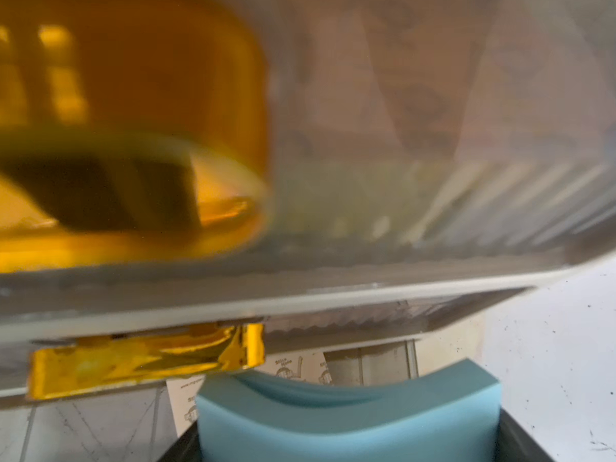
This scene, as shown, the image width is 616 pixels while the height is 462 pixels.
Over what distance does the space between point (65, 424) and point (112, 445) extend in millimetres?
26

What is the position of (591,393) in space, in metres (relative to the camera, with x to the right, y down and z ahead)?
(0.206, 0.110, 0.224)

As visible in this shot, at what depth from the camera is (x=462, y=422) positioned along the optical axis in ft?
0.241

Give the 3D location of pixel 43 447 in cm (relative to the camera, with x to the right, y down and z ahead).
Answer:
(-13.0, 10.1, 18.6)

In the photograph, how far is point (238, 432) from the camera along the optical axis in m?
0.073

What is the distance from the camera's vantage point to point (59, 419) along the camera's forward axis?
19.2cm

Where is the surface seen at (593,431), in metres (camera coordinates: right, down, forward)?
(0.198, 0.129, 0.214)

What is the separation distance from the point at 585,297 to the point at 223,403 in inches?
12.00

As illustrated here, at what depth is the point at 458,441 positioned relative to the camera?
0.074 metres

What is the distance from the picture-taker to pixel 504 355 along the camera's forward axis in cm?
22.9

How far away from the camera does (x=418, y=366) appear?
0.220 m

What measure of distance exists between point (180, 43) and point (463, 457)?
3.53 inches

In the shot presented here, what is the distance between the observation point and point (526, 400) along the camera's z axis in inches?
8.58

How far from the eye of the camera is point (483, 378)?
0.248 feet

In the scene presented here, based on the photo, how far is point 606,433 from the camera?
0.702 feet
